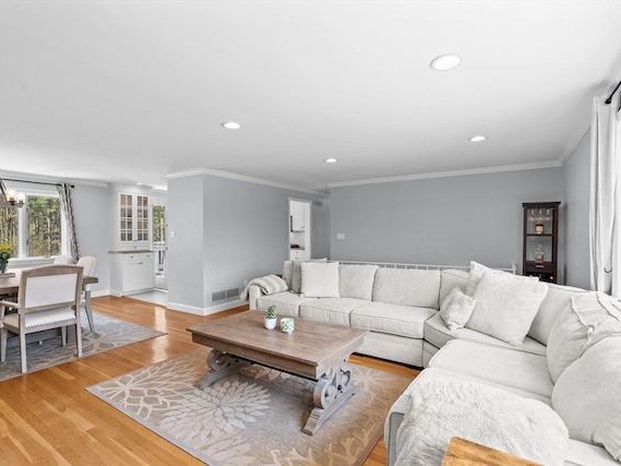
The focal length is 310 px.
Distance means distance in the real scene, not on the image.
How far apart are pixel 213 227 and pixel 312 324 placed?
3.01m

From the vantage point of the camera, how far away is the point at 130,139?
136 inches

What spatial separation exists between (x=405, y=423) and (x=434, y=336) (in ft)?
5.99

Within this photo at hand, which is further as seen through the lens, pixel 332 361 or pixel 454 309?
pixel 454 309

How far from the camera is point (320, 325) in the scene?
2.77 metres

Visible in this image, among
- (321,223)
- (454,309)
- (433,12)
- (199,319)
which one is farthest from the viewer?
(321,223)

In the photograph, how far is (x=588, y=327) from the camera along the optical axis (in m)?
1.57

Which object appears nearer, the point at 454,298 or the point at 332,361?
the point at 332,361

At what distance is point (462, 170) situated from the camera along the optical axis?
513 cm

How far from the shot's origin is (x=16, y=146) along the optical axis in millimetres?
3763

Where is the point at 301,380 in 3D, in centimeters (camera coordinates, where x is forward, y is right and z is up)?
(278, -7, -130)

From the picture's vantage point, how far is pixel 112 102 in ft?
8.13

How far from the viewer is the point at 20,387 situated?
2701mm

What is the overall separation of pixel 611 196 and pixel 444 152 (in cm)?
207

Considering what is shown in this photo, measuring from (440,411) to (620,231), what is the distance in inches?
84.1

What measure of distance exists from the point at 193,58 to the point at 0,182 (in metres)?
3.28

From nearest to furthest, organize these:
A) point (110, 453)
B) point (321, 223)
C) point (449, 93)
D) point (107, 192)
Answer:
point (110, 453)
point (449, 93)
point (107, 192)
point (321, 223)

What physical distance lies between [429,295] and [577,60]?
238 centimetres

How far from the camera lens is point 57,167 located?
16.4 feet

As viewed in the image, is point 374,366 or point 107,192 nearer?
point 374,366

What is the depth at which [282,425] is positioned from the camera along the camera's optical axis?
213 centimetres

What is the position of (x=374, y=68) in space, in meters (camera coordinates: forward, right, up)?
(1.96, 0.40, 1.03)

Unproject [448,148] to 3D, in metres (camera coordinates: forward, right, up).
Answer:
(3.88, 1.71, 1.04)
